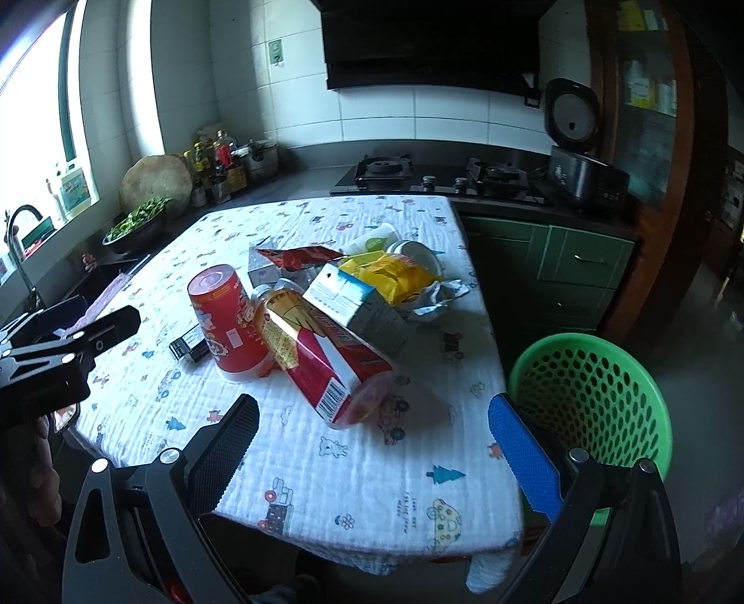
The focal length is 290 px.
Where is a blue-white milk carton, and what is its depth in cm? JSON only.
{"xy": [354, 302], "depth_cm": 23.2}
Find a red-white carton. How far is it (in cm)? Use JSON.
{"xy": [335, 372], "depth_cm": 21.3}
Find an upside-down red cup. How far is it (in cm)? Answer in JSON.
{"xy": [223, 321], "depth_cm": 25.8}
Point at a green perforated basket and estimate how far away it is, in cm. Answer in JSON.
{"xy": [591, 400], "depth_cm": 35.5}
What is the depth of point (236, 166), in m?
0.954
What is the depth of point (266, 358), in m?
0.307
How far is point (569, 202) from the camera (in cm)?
75.8
